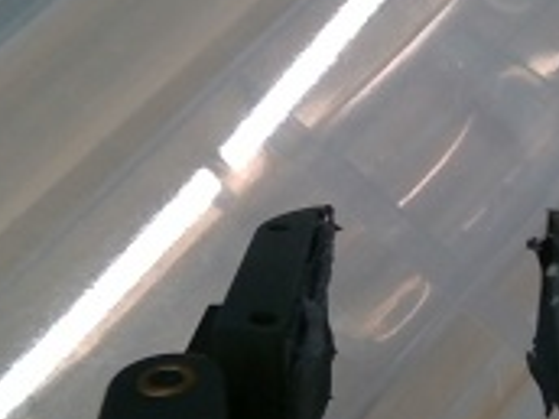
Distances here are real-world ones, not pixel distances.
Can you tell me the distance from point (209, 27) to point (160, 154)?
0.198 feet

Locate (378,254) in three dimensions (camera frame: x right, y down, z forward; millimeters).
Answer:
(39, 17, 267)

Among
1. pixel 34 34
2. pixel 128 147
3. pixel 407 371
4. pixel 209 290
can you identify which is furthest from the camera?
pixel 34 34

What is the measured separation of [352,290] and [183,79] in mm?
114

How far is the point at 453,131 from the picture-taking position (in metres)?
0.280

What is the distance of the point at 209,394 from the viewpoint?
7.2 centimetres

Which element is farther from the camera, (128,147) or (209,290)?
(128,147)

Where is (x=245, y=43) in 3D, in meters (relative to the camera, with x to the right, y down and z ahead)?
(-0.013, -0.070, 0.305)

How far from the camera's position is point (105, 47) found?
1.027ft

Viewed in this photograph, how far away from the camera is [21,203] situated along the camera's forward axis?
0.295m

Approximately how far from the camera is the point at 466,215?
26.8cm

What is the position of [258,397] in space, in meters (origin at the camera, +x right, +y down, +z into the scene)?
(-0.002, 0.021, 0.079)

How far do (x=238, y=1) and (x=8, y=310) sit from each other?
15.6 cm

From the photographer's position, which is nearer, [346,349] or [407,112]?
[346,349]

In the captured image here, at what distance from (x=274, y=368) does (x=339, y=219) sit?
19.9 centimetres

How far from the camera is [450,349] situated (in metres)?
0.252

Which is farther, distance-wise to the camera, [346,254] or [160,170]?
[160,170]

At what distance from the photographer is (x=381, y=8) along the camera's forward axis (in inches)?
11.91

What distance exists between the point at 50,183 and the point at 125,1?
8.6 cm

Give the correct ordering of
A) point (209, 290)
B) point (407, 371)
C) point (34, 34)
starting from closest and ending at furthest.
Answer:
1. point (407, 371)
2. point (209, 290)
3. point (34, 34)

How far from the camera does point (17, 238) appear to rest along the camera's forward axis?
0.951 ft

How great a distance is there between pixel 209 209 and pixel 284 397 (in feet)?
0.680

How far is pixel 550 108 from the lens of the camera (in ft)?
0.912
